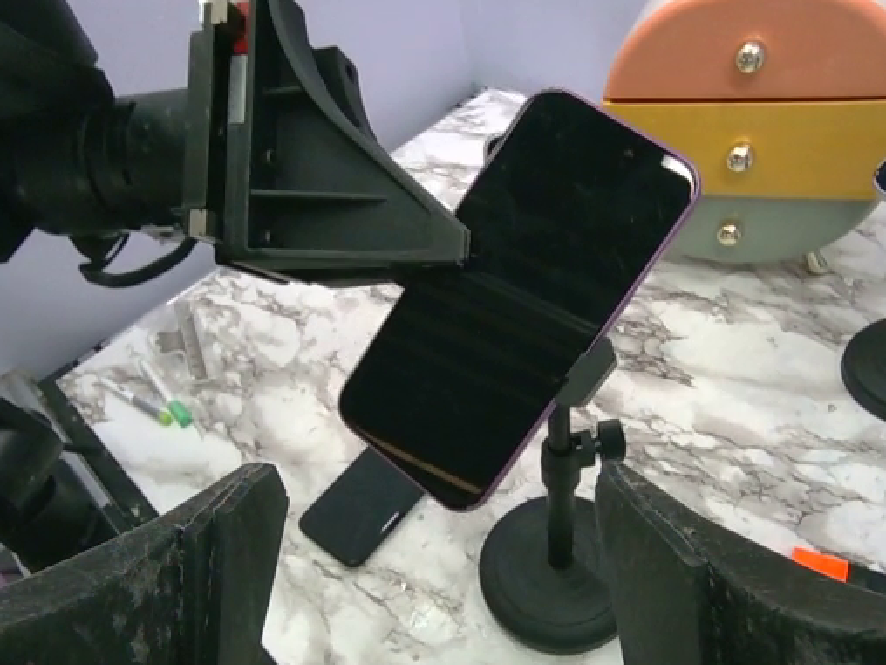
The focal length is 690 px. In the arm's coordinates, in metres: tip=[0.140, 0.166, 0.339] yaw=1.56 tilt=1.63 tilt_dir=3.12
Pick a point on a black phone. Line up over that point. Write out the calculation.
Black phone: pixel (574, 205)
Going straight down, the gripper lands: below the picture
Offset right in the picture ≈ 0.044 m
Offset up in the picture ≈ 0.120 m
Picture right, in the arm's axes = (cos(yaw), sin(yaw)) = (cos(1.56), sin(1.56)) = (0.011, 1.000)
Picture up, in the arm's axes = (-sin(yaw), cos(yaw)) = (-1.000, 0.011)
Move = offset right · picture right + offset up · picture up = 0.044 · (0.011, 1.000) + 0.120 · (-1.000, 0.011) = (-0.120, 0.045) m
New position = tip + move = (0.140, 0.166) + (-0.120, 0.045) = (0.020, 0.211) m
Length of the move = √((-0.120)² + 0.045²) = 0.128 m
Lined up before the move (within 0.02 m)? 0.128 ≥ 0.02, so no
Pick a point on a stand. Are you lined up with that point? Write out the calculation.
Stand: pixel (545, 589)
Going straight down, the gripper lands: below the picture
Offset right in the picture ≈ 0.001 m
Offset up in the picture ≈ 0.131 m
Picture right, in the arm's axes = (cos(yaw), sin(yaw)) = (cos(1.56), sin(1.56)) = (0.011, 1.000)
Picture up, in the arm's axes = (-sin(yaw), cos(yaw)) = (-1.000, 0.011)
Move = offset right · picture right + offset up · picture up = 0.001 · (0.011, 1.000) + 0.131 · (-1.000, 0.011) = (-0.131, 0.002) m
New position = tip + move = (0.140, 0.166) + (-0.131, 0.002) = (0.009, 0.168) m
Length of the move = √((-0.131)² + 0.002²) = 0.131 m
Lined up (within 0.02 m)? 0.131 ≥ 0.02, so no
